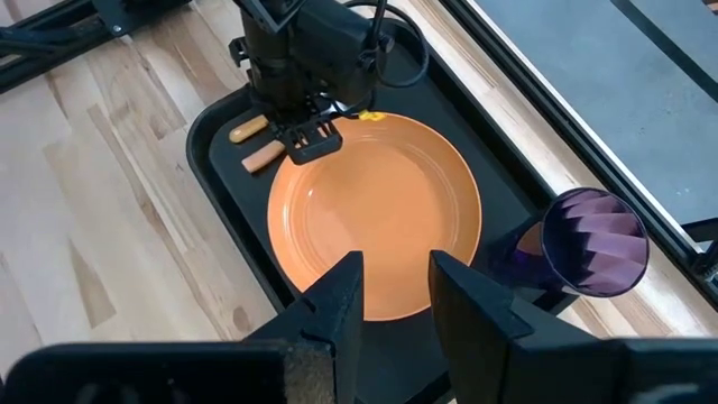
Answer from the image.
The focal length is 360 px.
far object the spot at pixel x=286, y=237 vs the spot at pixel x=412, y=34 - the spot at pixel x=412, y=34
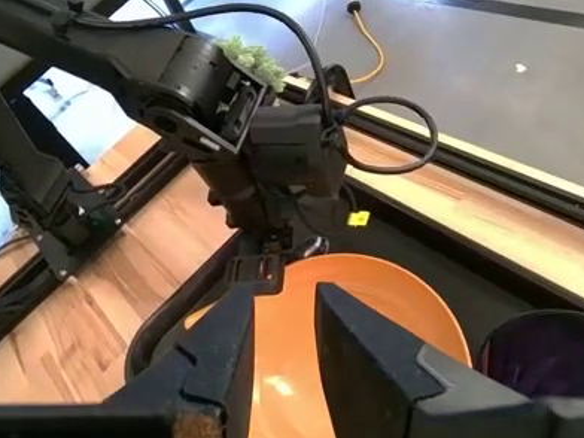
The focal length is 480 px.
far object the spot at pixel x=328, y=157 vs the spot at pixel x=52, y=209 - the spot at pixel x=52, y=209
